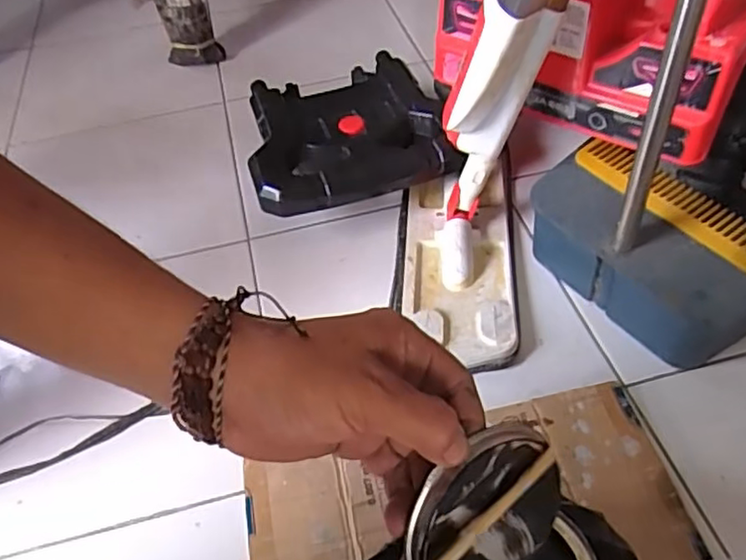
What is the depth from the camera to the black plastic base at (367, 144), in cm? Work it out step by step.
Opposite edges: (249, 158), (441, 114)
Physical size across the view ≈ 22.3 cm
Size in pixels = √((441 - 249)² + (158 - 114)²) = 197 px
Focal length ≈ 650 px
Distance = focal length × physical size / size in pixels = 650 × 22.3 / 197 = 73.6 cm
